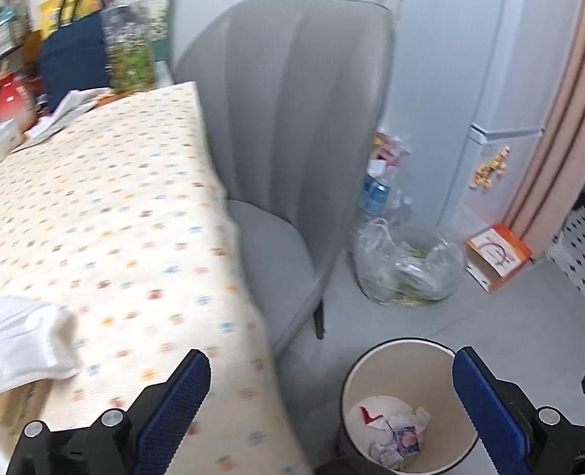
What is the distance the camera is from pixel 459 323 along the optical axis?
96.9 cm

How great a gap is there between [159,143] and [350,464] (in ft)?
1.45

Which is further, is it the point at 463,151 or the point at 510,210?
the point at 510,210

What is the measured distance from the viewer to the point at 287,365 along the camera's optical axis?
0.89 m

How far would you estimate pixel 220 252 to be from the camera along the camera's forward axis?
22.4 cm

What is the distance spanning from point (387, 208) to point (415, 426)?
701 mm

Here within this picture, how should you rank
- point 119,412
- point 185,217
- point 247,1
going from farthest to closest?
point 247,1 > point 185,217 > point 119,412

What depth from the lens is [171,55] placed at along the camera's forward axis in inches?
31.74

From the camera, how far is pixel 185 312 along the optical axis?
180 mm

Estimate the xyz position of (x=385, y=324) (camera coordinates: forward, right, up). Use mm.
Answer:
(981, 301, -281)

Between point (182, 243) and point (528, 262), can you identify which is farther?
point (528, 262)

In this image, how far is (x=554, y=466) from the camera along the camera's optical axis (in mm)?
36

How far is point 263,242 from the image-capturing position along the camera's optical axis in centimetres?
63.9

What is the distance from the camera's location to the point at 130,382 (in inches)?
5.78

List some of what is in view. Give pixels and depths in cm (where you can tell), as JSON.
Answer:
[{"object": "white folded cloth", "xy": [25, 341]}, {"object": "dotted tablecloth", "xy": [122, 222], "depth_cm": 24.0}, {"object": "white waste bin", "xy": [440, 357], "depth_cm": 48.7}, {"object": "grey chair", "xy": [289, 148], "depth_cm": 60.3}]

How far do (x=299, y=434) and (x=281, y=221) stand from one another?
0.56m

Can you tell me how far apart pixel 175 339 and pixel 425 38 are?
1023mm

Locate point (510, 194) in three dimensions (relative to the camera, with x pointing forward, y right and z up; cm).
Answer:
(105.6, 86.5, 19.3)
